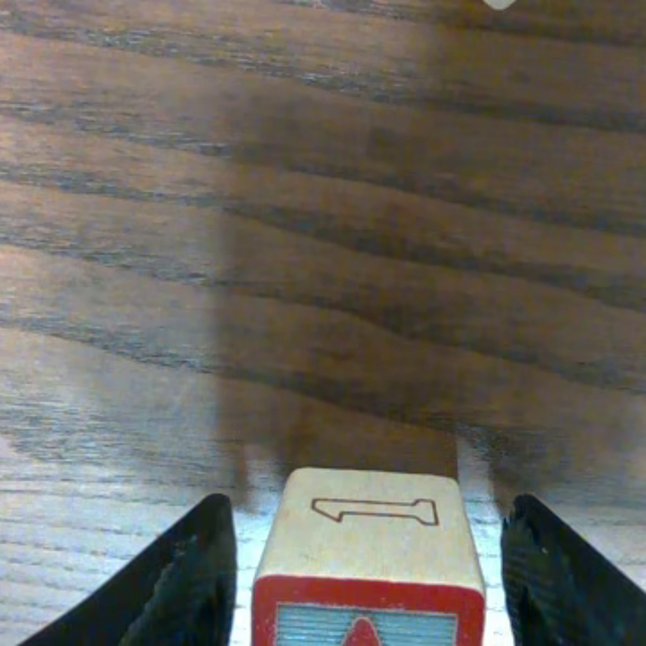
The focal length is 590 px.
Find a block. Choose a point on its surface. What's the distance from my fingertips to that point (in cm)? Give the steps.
Where the fingertips would meet: at (357, 529), depth ≈ 9.5 cm
Block: at (368, 576), depth ≈ 7.1 cm
Ahead = object depth - fingertip depth = 7.1 - 9.5 = -2.4 cm
Right of the fingertips ≈ 0.2 cm
Down from the fingertips ≈ -0.3 cm
Distance = √(ahead² + right² + down²) = √((-2.4)² + 0.2² + (-0.3)²) = 2.4 cm
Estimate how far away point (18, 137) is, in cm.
9.1
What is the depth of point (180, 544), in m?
0.075
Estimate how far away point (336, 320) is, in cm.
9.5
